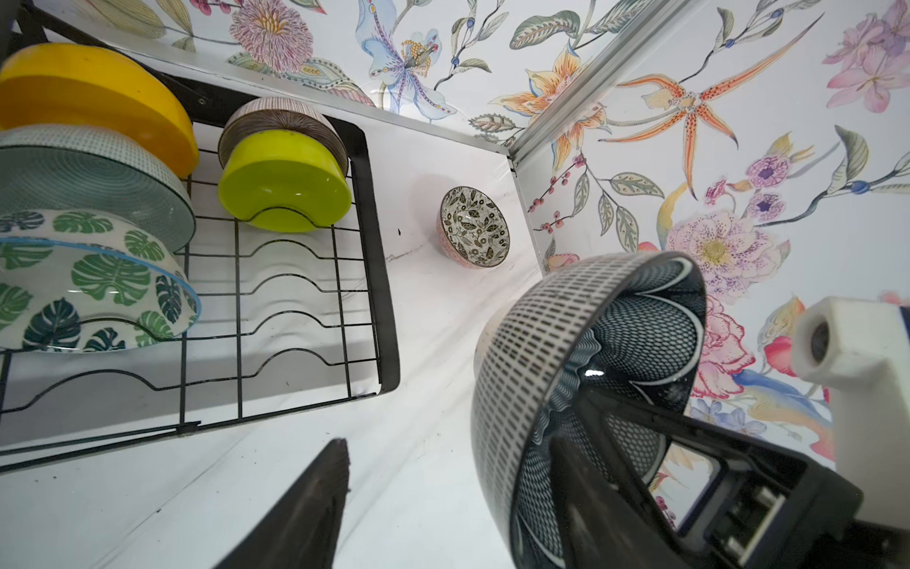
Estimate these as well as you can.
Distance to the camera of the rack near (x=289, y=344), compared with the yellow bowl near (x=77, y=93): farther.
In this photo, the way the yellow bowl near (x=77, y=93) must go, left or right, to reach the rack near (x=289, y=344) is right.
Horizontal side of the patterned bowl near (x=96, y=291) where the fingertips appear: right
